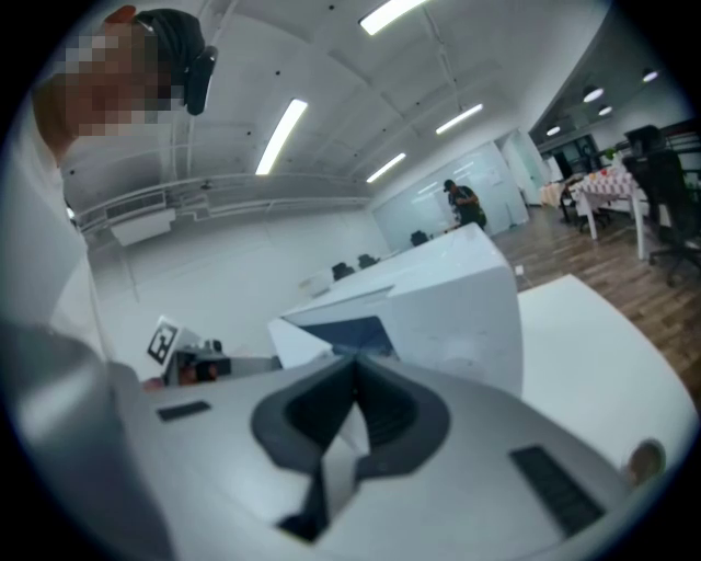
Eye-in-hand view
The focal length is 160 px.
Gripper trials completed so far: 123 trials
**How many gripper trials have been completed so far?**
123 trials

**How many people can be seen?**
Two people

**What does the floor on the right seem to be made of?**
Wood or wood-look planks

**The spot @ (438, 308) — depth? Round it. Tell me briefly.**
Maybe 0.1 m.

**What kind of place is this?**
It is an indoor office or workshop space with white walls and ceiling lights.

